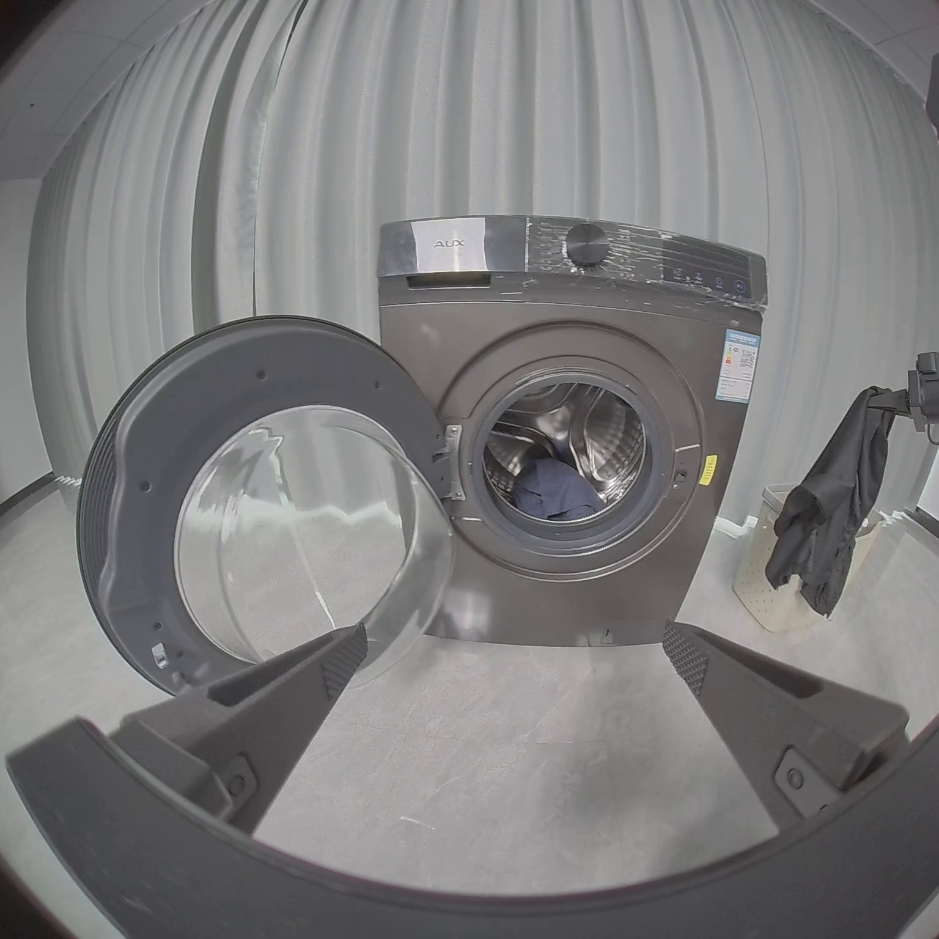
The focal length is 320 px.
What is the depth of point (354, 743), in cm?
44.7
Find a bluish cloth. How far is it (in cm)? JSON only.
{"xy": [551, 490], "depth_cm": 70.4}
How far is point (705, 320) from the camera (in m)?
0.392
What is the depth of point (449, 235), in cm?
37.1
